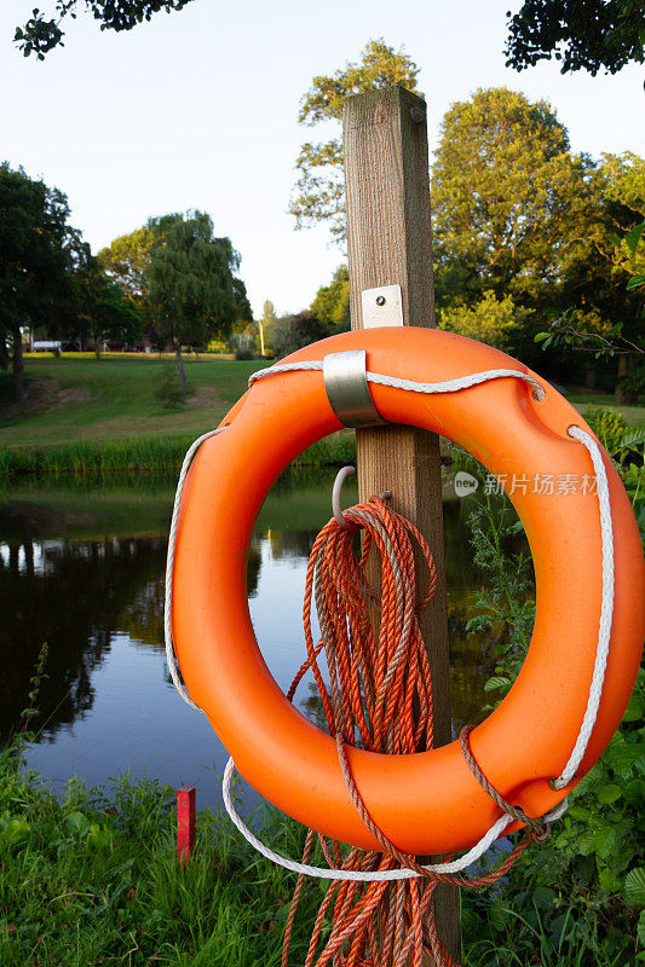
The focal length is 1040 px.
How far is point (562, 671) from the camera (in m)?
1.40
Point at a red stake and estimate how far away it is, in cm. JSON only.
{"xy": [185, 823], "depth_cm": 226.7}
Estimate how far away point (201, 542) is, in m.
1.63
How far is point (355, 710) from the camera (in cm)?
163.4
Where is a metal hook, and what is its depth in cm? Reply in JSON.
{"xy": [337, 496], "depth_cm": 161.6}
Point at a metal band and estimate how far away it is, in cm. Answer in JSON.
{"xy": [350, 388], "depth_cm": 154.2}
